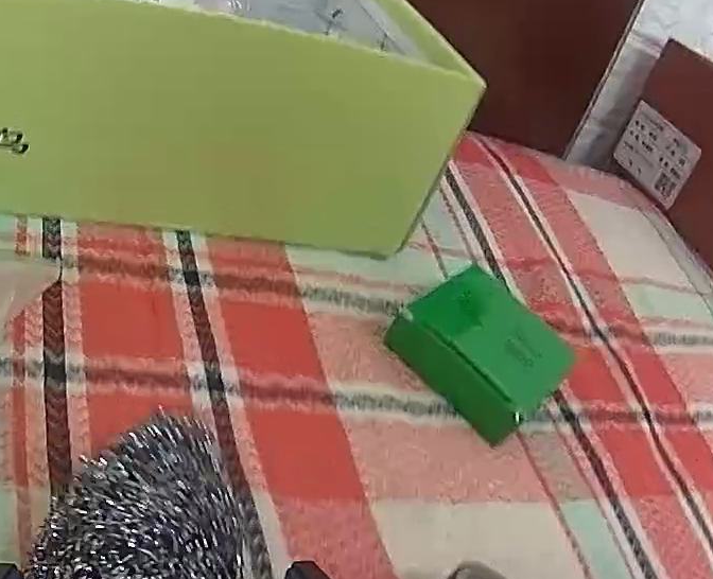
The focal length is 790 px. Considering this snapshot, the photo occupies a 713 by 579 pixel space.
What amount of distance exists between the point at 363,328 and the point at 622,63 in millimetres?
377

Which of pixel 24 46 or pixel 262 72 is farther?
pixel 262 72

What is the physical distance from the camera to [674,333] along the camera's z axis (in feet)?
1.353

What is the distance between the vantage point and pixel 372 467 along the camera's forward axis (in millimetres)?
247

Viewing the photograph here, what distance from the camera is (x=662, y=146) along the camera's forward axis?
54.1 cm

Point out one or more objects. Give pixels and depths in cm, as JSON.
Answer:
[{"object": "steel wool ball", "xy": [136, 561], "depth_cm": 13.2}, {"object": "checked cloth", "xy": [698, 476], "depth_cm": 33.0}]

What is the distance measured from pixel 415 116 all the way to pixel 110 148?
0.363 ft

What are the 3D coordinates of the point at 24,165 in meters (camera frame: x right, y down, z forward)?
(-0.112, -0.045, 0.252)

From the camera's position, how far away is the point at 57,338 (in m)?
0.228

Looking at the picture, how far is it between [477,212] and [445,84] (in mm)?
132

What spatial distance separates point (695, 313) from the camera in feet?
1.452

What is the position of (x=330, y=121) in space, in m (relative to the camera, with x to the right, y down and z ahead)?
(-0.008, -0.060, 0.279)

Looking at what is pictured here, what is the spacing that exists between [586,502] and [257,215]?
0.542 feet

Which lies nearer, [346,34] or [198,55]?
[198,55]

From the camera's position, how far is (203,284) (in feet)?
0.909

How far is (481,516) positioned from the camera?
0.252 meters

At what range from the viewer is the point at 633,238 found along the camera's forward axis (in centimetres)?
47.6

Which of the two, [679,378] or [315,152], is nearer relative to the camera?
[315,152]
